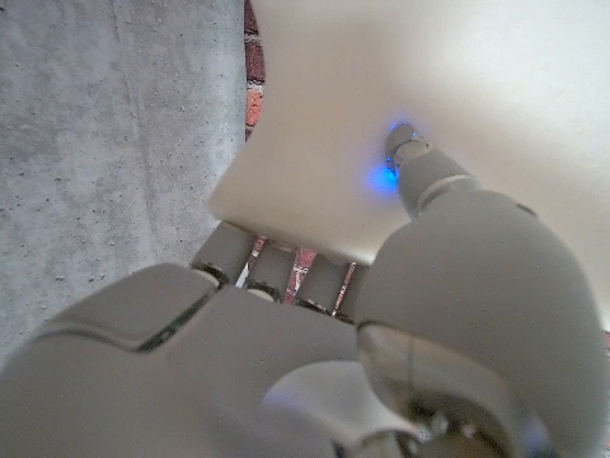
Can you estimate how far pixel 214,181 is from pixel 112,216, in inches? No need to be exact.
8
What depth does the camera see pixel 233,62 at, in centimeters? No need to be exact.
62
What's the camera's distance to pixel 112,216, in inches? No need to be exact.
20
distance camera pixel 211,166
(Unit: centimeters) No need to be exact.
64
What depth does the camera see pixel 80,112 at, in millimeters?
430
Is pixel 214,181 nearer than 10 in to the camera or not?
No
